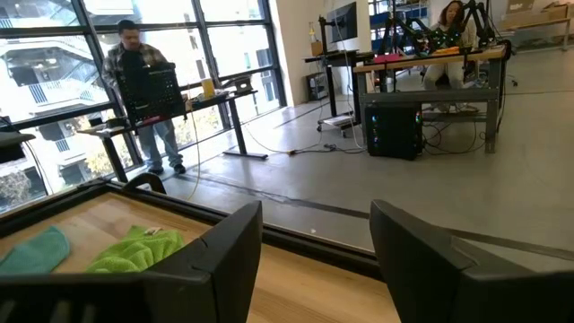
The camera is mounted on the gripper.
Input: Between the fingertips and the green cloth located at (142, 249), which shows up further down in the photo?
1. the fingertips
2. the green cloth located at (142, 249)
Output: 2.
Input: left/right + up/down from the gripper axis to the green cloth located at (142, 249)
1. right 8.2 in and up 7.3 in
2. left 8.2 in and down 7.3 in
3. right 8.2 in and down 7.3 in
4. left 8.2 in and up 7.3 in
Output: 2.
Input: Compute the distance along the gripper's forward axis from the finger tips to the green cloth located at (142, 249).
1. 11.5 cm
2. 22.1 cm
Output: 2.
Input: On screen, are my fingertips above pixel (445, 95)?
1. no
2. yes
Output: 1.
